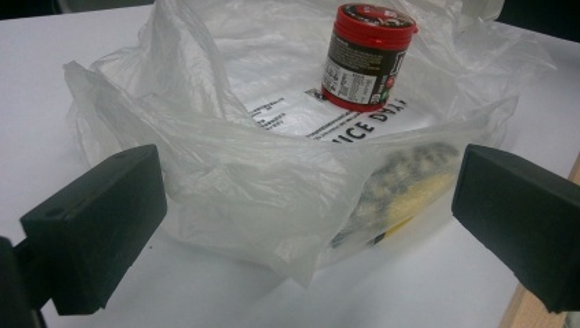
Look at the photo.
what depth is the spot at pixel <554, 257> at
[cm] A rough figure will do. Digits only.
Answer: 6
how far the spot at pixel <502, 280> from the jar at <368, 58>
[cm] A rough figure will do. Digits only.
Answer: 17
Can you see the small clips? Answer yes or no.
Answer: no
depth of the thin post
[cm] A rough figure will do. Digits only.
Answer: not in the image
